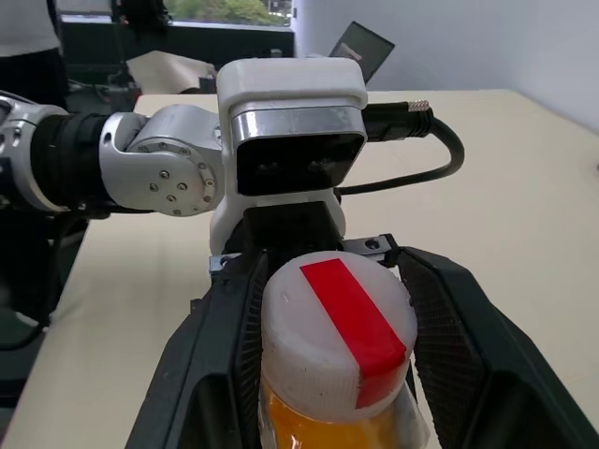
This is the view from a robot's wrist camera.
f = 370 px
| the pale cap at [336, 323] depth (from camera) | 82mm. |
| pixel [104, 230] depth (from camera) | 364mm. |
| pixel [308, 239] depth (from camera) | 147mm. |
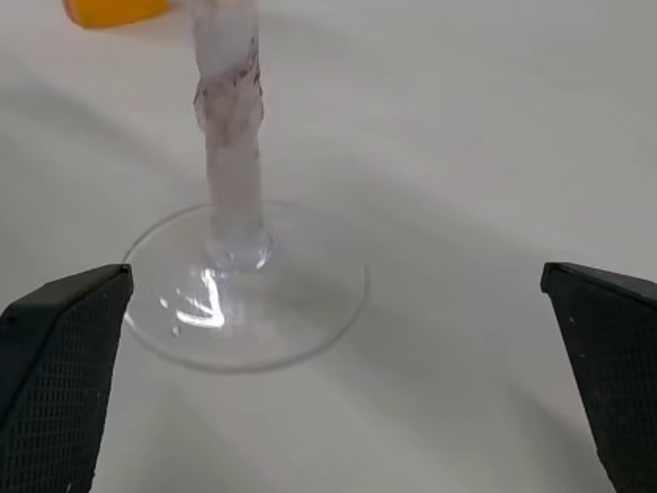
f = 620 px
| pixel [199, 484] depth (from camera) | 121mm. |
| pixel [118, 132] depth (from camera) | 245mm. |
| pixel [246, 398] depth (from camera) | 142mm. |
